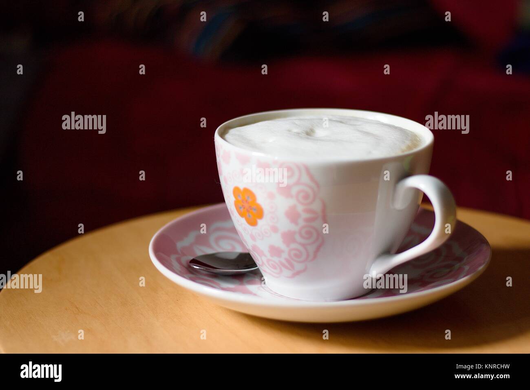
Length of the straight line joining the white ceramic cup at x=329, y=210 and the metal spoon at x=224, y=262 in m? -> Approximately 0.079 m.
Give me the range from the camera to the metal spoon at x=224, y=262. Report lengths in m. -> About 0.434 m.
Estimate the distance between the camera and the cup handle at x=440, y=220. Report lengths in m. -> 0.369 m from the camera.
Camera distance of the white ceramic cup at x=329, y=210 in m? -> Looks like 0.377 m.
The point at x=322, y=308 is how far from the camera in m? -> I'd say 0.361 m.
